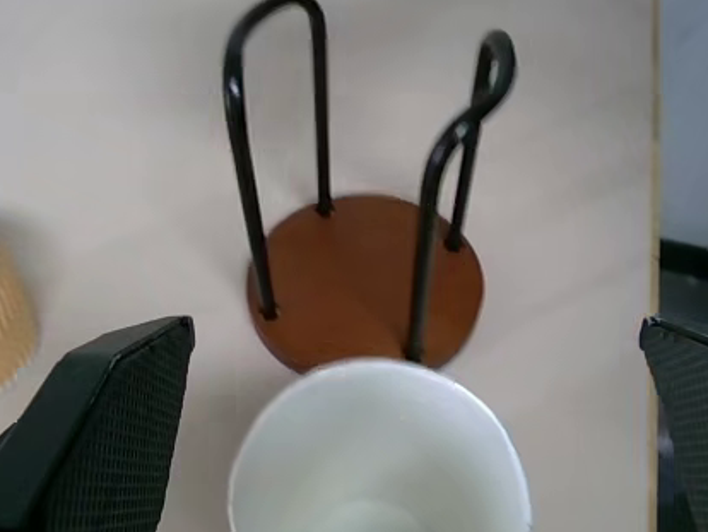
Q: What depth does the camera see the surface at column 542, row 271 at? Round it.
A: 32 cm
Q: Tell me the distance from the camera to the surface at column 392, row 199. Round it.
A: 33 cm
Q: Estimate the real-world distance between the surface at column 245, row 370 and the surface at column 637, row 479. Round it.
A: 16 cm
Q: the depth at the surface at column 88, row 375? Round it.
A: 7 cm
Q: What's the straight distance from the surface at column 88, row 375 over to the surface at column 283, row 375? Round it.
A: 21 cm
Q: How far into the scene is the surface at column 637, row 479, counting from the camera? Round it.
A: 25 cm
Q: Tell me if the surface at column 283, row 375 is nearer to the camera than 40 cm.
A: yep
